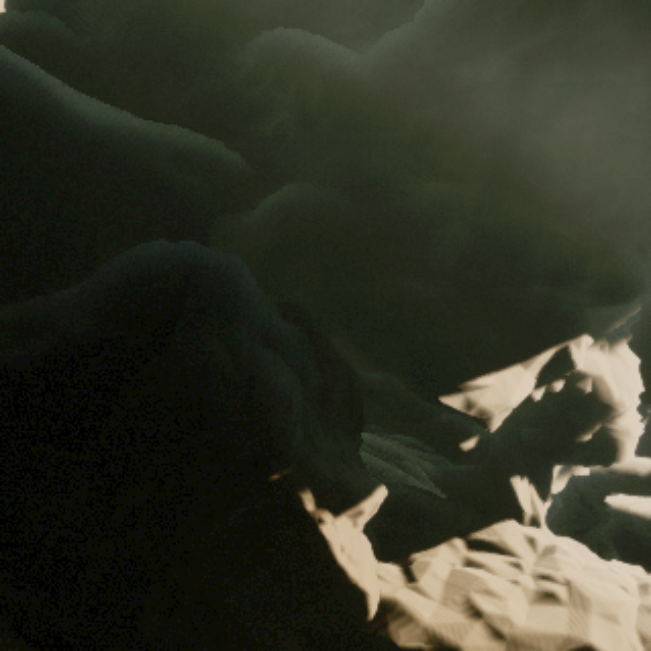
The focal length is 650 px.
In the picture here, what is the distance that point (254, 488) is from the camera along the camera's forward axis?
1414 cm

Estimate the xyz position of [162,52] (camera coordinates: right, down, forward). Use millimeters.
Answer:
(-6900, -11891, 30631)

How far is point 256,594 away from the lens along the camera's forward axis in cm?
1446

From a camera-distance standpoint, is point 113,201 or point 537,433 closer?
point 113,201

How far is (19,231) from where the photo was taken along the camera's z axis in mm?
17137

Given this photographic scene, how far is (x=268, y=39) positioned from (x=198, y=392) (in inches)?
753

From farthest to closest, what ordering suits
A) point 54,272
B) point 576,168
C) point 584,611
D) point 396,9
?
point 396,9 → point 576,168 → point 54,272 → point 584,611

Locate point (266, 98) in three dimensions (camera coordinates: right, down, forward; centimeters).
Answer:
(-217, -897, 2720)

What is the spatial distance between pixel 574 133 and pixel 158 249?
14.8 m

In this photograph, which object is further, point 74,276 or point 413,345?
point 74,276

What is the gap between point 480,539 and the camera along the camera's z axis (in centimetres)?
1762

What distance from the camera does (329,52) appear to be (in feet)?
84.4

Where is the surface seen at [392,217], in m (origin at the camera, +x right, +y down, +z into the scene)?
(2.14, -3.25, 19.93)

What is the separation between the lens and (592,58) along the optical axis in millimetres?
21106

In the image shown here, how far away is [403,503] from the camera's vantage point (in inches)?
764

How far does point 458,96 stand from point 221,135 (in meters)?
9.94

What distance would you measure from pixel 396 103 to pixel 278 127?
498 centimetres

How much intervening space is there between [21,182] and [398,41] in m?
14.4

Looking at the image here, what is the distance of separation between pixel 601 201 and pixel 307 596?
49.6 feet

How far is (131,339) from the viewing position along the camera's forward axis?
13237mm

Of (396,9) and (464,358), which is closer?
(464,358)

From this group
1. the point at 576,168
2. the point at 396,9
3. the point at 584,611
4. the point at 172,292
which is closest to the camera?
the point at 172,292

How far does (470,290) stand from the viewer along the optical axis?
61.1ft
